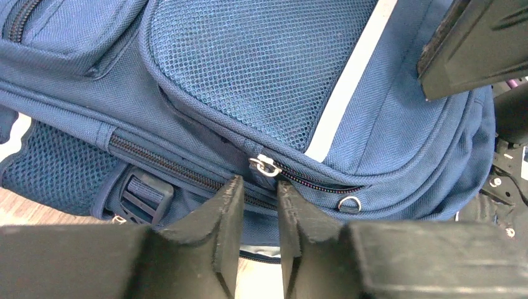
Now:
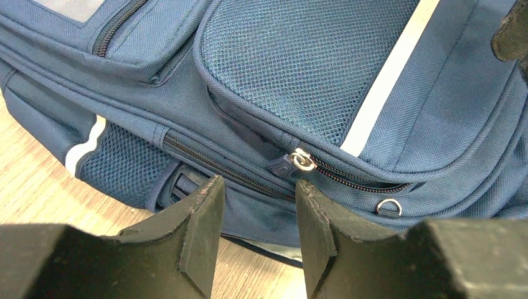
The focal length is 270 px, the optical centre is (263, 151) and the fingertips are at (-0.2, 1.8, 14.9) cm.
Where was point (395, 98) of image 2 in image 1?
[357, 99]
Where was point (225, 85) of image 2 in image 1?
[179, 85]
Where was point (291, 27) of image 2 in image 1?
[252, 18]
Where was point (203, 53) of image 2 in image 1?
[152, 47]
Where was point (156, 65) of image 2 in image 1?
[93, 55]
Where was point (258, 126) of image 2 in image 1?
[218, 131]
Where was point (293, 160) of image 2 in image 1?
[256, 167]
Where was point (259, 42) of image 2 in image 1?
[216, 36]
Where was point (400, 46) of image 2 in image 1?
[362, 43]
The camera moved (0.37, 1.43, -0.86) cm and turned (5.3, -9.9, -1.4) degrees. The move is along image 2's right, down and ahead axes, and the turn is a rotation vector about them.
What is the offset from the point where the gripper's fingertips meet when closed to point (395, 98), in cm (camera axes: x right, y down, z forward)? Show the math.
In image 1: (357, 99)
Lens distortion: small
With the camera's turn undone = (357, 99) rotated by (-5.3, 9.9, 1.4) degrees = (413, 125)
Shift in y = 125 - 98 = 27 px
Pixels from centre = 125 - 151 = -26 px
Depth = (focal length × move down - pixels from centre × move ahead) / shift = (270 × 1.43 - (-26) × (-0.86)) / 27 = (386.1 - 22.36) / 27 = 363.74 / 27 = 13.5 cm
Right of the camera = (x - centre x) × depth / focal length = (395 - 263) × 13.5 / 270 = 6.6 cm
Down from the camera = (y - centre y) × depth / focal length = (98 - 151) × 13.5 / 270 = -2.6 cm
Offset = (right, down, depth) - fingertips = (6.6, -2.6, 13.5) - (-0.2, 1.8, 14.9) = (6.8, -4.4, -1.4) cm
Would closing now pinch that exact spot? no
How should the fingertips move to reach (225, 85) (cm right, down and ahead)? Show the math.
In image 1: (179, 85)
Lens distortion: small
With the camera's turn undone = (179, 85) rotated by (-5.3, 9.9, 1.4) degrees = (230, 112)
Shift in y = 112 - 85 = 27 px
Pixels from centre = 112 - 151 = -39 px
Depth = (focal length × move down - pixels from centre × move ahead) / shift = (270 × 1.43 - (-39) × (-0.86)) / 27 = (386.1 - 33.54) / 27 = 352.56 / 27 = 13.1 cm
Right of the camera = (x - centre x) × depth / focal length = (225 - 263) × 13.1 / 270 = -1.8 cm
Down from the camera = (y - centre y) × depth / focal length = (85 - 151) × 13.1 / 270 = -3.2 cm
Offset = (right, down, depth) - fingertips = (-1.8, -3.2, 13.1) - (-0.2, 1.8, 14.9) = (-1.6, -5.0, -1.8) cm
Would closing now pinch that exact spot? no
